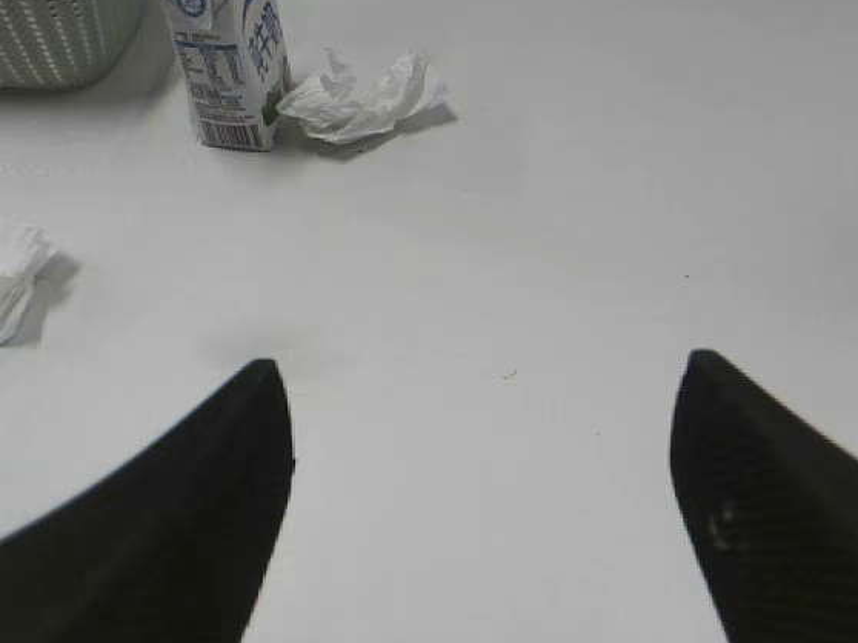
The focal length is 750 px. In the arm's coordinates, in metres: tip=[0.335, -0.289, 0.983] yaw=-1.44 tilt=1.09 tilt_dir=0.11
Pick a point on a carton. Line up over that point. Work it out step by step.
Carton: pixel (220, 2)
Where the gripper would land: below the image
Error right in the image ≈ -0.117 m
Error up in the image ≈ 0.265 m
Image right, in the arm's axes = (cos(yaw), sin(yaw)) = (cos(-1.44), sin(-1.44)) = (0.130, -0.991)
Image up, in the arm's axes = (-sin(yaw), cos(yaw)) = (0.991, 0.130)
Move = error right · image right + error up · image up = -0.117 · (0.130, -0.991) + 0.265 · (0.991, 0.130) = (0.247, 0.150) m
Target = tip + move = (0.335, -0.289) + (0.247, 0.150) = (0.582, -0.139) m
Distance to move = √(0.247² + 0.150²) = 0.289 m
Lined up before moving (within 0.02 m)? 0.289 ≥ 0.02, so no
